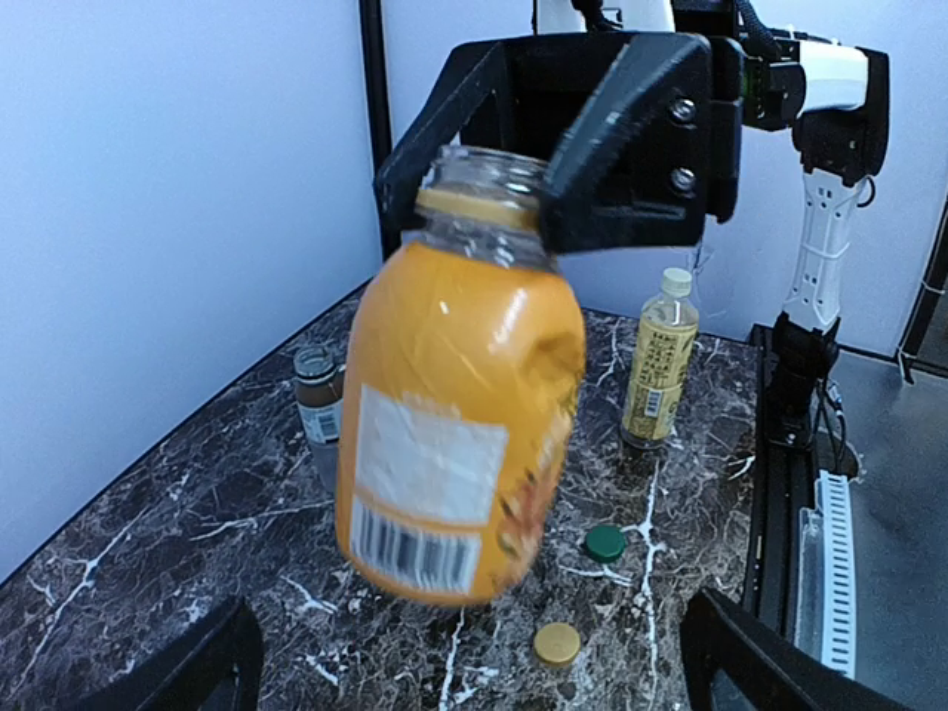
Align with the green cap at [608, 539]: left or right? right
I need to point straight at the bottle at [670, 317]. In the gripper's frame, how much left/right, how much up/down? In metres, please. 0.201 m to the right, 0.070 m down
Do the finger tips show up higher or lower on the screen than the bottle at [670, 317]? lower
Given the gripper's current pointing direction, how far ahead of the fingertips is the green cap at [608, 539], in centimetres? 28.3 cm
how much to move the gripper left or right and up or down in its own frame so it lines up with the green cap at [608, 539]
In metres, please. 0.136 m to the right, 0.258 m down
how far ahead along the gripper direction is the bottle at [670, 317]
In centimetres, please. 38.8 cm
